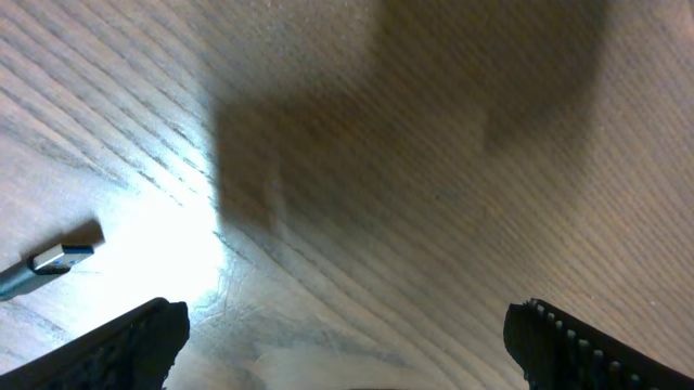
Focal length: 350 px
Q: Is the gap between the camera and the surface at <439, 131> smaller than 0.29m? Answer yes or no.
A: Yes
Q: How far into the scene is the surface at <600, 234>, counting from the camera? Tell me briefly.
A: Close to 0.165m.
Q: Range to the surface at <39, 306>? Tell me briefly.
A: Somewhere near 0.137m.
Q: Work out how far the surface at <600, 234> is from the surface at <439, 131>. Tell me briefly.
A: 0.097m
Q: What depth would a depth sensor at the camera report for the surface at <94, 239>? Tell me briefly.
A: 0.133m or so.
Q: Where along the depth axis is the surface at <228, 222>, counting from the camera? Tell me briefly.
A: 0.138m.
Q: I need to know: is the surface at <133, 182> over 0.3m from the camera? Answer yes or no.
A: No
